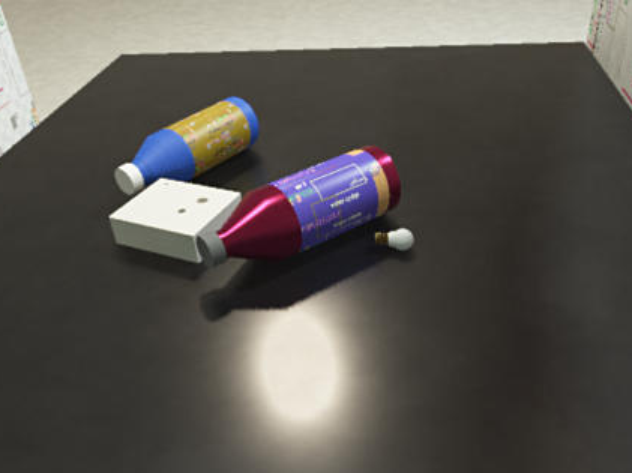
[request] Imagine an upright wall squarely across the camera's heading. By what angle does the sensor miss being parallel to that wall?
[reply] 33°.
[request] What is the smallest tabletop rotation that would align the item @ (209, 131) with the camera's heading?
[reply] 40°.
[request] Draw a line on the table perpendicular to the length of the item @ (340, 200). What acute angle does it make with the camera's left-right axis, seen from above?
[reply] 56°.
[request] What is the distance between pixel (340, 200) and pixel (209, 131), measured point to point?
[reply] 22.0 cm.
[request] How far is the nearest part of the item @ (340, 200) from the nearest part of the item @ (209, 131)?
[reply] 13.3 cm.
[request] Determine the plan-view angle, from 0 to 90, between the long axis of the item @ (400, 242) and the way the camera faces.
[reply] 78°.
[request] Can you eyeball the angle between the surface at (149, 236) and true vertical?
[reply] 0°.
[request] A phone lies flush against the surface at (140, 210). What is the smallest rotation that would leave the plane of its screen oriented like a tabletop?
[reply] 0°.
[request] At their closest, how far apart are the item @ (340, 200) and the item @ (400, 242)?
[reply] 2.0 cm.
